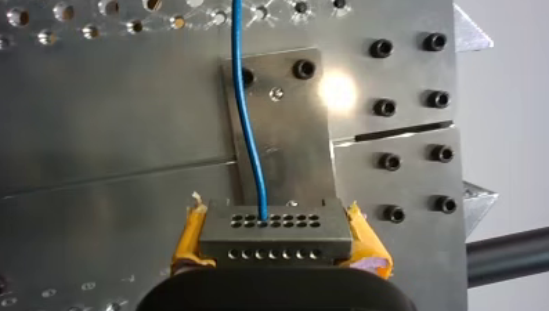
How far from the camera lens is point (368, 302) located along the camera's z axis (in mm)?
75

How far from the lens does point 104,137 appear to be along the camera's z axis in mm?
203

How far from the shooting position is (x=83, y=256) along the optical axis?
21.2 centimetres

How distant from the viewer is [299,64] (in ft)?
0.673

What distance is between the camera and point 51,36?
0.192 meters

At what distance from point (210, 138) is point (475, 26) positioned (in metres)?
0.164

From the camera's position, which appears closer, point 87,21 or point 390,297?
point 390,297

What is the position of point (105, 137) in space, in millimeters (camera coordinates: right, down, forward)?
(-83, -9, 204)

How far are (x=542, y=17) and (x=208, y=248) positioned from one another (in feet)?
0.851

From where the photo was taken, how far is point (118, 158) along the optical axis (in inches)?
8.11

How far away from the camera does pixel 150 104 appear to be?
0.670ft

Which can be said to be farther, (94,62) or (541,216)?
(541,216)

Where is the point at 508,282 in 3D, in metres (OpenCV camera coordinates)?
(0.164, 0.089, 0.294)

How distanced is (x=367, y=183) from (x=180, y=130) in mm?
104

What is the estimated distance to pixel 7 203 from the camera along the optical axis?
7.93 inches

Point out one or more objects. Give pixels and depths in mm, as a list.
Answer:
- connector (275, 231): 113 mm

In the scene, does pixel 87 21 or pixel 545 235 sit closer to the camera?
pixel 87 21

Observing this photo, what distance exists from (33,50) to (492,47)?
25.1 cm
